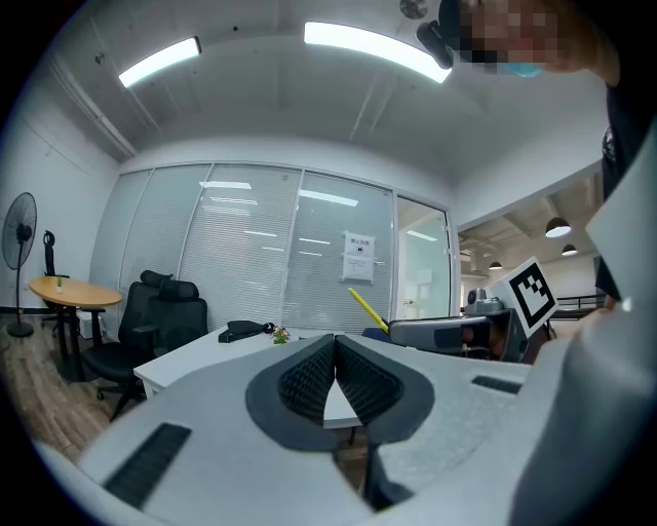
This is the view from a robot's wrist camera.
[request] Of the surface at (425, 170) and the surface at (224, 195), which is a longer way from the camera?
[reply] the surface at (425, 170)
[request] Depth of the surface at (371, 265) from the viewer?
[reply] 4.9 ft
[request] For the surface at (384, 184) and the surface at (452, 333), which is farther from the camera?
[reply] the surface at (384, 184)
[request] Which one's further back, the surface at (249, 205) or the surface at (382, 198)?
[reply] the surface at (382, 198)
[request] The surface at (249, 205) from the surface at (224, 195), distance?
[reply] 1.1 ft
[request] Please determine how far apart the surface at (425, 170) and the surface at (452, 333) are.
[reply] 8.5 ft
